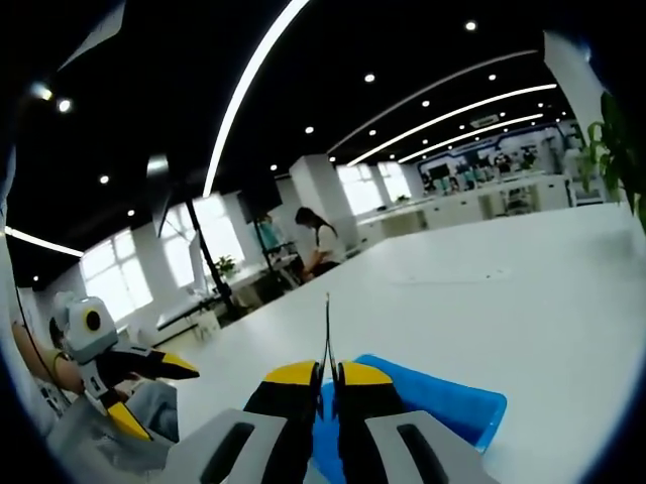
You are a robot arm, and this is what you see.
What's the camera's distance to the point at column 356, row 208 (centimetres)? Digits only.
497.7
What's the camera's distance to the point at column 249, row 222 (centimetres)? Digits only.
195.9
What's the camera's distance to the container at column 444, row 403 (centimetres)? Digits only.
13.2
What's the camera's distance to the point at column 346, row 374 (centimetres)? Digits only.
8.4
